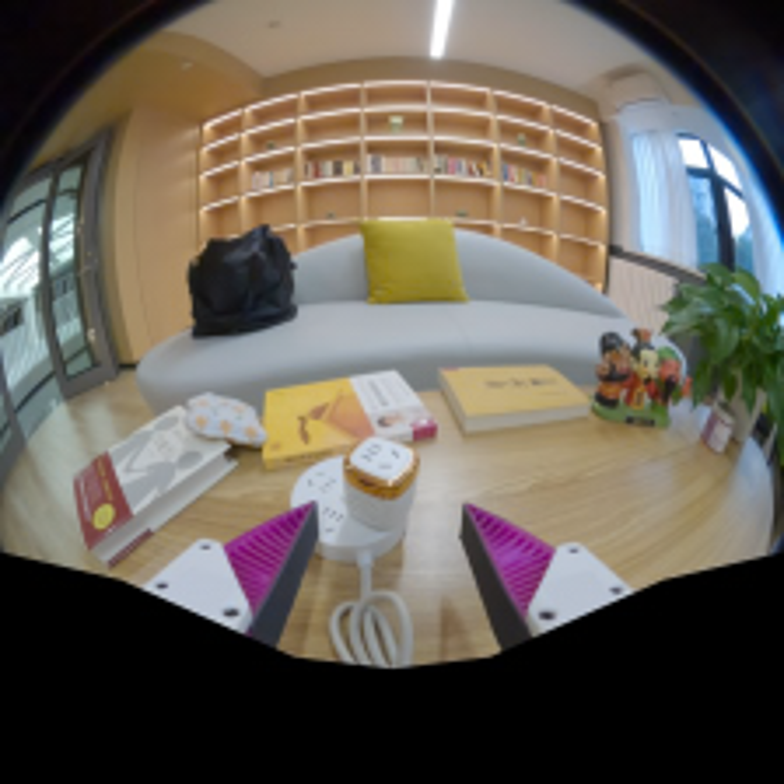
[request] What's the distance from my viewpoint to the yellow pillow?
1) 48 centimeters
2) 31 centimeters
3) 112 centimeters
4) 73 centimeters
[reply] 3)
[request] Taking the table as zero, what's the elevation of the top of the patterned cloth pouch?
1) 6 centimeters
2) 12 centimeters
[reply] 1)
